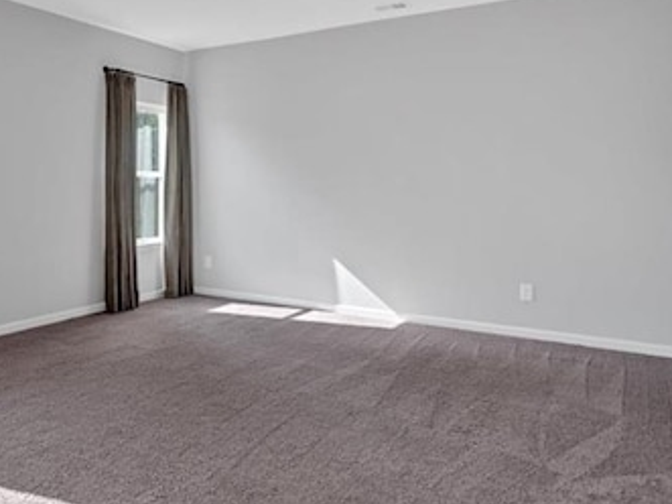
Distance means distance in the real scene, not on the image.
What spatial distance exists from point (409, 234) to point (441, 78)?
1.35 m

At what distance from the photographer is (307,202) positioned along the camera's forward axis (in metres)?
6.31

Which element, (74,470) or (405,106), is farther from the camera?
(405,106)

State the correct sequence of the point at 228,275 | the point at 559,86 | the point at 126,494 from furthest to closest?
the point at 228,275 > the point at 559,86 > the point at 126,494

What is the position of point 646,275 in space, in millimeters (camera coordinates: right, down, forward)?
(2128, 137, 5130)

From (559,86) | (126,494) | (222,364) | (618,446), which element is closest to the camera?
(126,494)

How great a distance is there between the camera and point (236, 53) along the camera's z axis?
6.52 meters

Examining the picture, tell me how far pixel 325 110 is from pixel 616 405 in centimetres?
342

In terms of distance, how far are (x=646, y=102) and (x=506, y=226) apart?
1299mm

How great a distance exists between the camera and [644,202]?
5088 mm

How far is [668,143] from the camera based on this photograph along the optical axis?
4.97m

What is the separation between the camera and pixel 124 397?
363 centimetres

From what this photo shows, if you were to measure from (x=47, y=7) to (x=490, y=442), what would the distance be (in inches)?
175

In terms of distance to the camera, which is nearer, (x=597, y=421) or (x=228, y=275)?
(x=597, y=421)

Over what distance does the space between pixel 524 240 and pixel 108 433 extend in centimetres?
360

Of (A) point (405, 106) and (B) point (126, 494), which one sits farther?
(A) point (405, 106)

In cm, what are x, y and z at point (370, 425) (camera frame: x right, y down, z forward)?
(15, 86, 345)

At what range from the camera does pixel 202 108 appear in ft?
22.0

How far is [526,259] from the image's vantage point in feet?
18.0

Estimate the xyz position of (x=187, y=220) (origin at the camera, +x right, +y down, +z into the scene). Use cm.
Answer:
(-156, -33, 671)

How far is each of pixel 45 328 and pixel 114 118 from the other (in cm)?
196

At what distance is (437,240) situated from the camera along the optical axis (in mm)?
5775

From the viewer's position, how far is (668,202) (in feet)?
16.5
